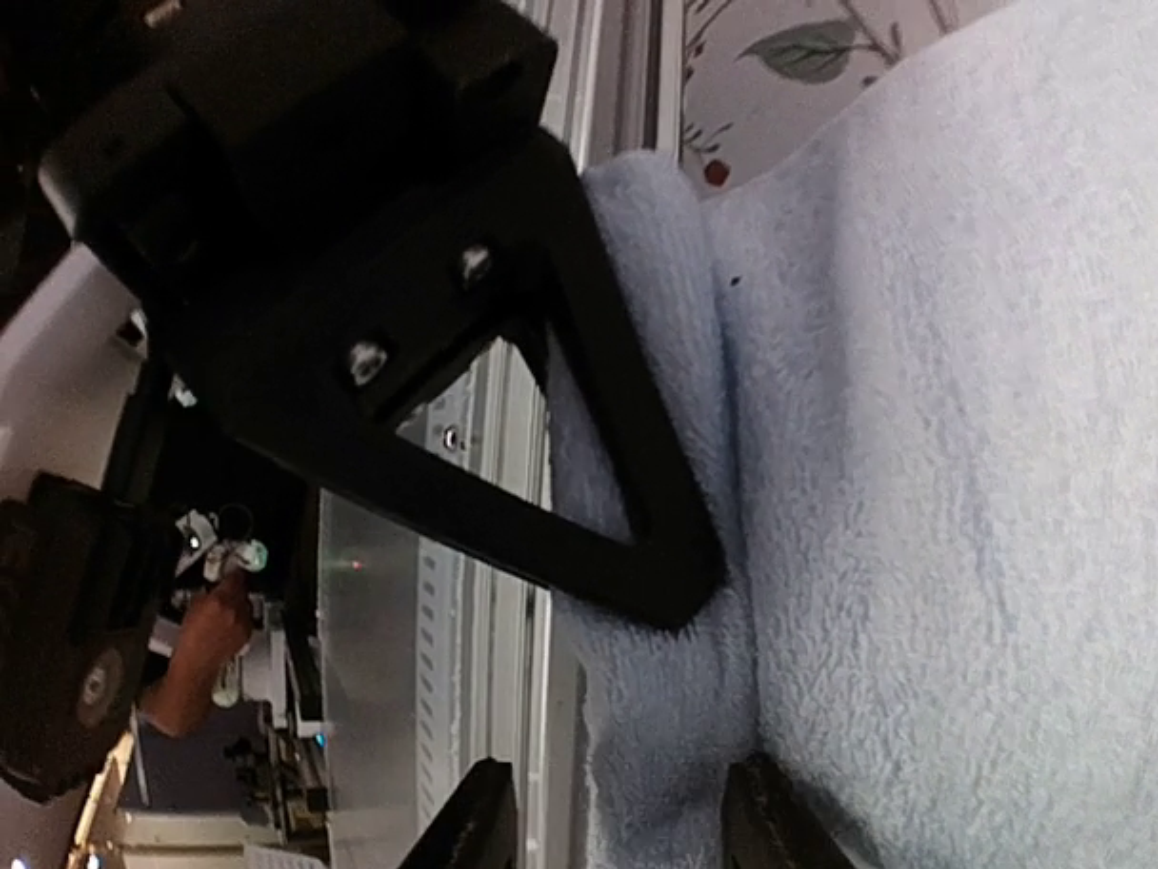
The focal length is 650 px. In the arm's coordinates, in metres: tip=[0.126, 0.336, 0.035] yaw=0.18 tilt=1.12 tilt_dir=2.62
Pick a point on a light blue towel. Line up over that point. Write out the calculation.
Light blue towel: pixel (934, 343)
Going straight down, the gripper lands at: (621, 784)
Gap right in the picture: about 0.044 m
Gap up in the picture: about 0.062 m
Picture right, in the arm's axes = (cos(yaw), sin(yaw)) = (cos(0.18), sin(0.18)) = (0.984, 0.179)
Picture up, in the arm's axes = (-sin(yaw), cos(yaw)) = (-0.179, 0.984)
Move = gap right * picture right + gap up * picture up = 0.044 * (0.984, 0.179) + 0.062 * (-0.179, 0.984) = (0.032, 0.069) m
Goal = tip + move = (0.126, 0.336) + (0.032, 0.069) = (0.158, 0.405) m
Length of the move = sqrt(0.032^2 + 0.069^2) = 0.076 m
Lined up already (within 0.02 m)? 0.076 >= 0.02, so no
